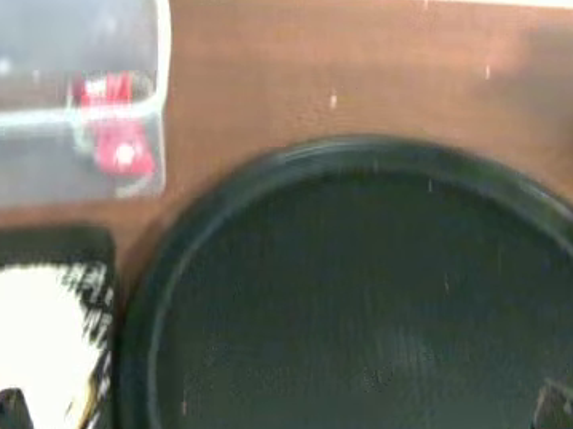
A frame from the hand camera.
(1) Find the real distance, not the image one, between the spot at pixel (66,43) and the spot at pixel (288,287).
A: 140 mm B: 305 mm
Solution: B
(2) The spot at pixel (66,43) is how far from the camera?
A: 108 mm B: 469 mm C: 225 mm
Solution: B
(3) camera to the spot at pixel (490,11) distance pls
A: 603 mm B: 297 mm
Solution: A
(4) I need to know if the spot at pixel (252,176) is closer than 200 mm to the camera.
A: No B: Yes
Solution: A
